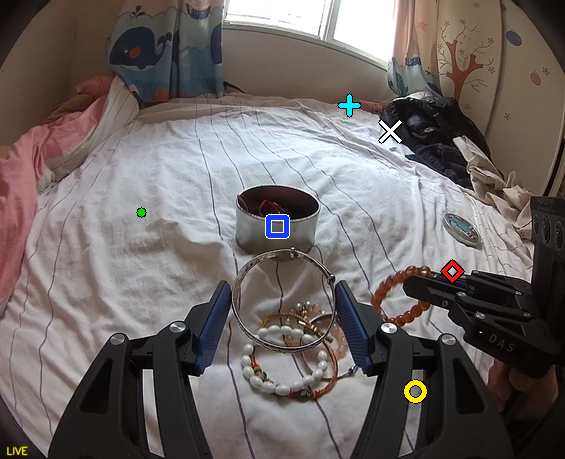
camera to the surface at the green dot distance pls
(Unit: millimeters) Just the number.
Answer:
233
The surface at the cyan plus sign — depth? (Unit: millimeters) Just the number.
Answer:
1042
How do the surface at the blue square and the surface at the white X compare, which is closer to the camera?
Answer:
surface at the blue square
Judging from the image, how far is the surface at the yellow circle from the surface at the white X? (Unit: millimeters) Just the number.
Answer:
1008
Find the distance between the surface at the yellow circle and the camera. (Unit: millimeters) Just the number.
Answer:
110
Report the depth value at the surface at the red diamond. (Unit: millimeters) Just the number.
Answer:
234
